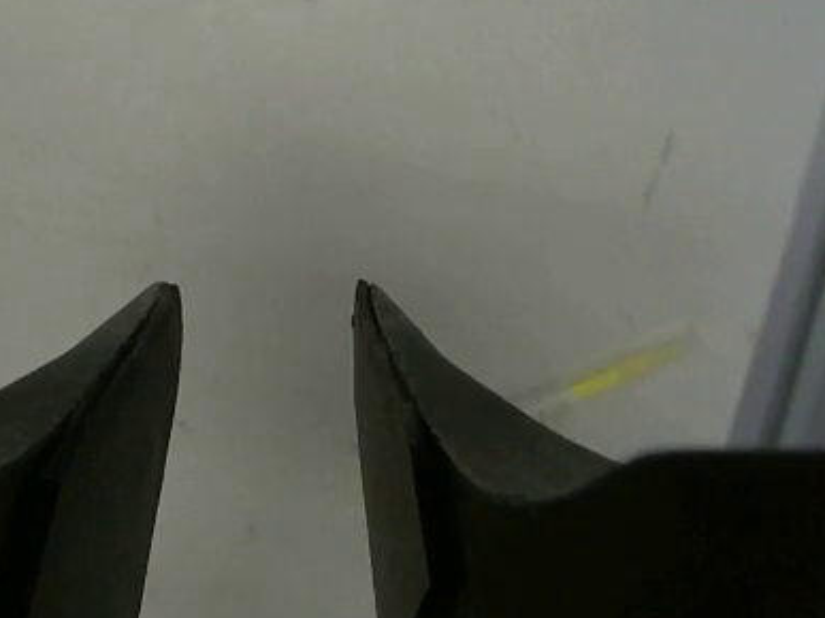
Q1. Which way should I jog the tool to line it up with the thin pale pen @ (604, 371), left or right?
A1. right

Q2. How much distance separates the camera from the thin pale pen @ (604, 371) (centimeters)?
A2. 32.3 cm

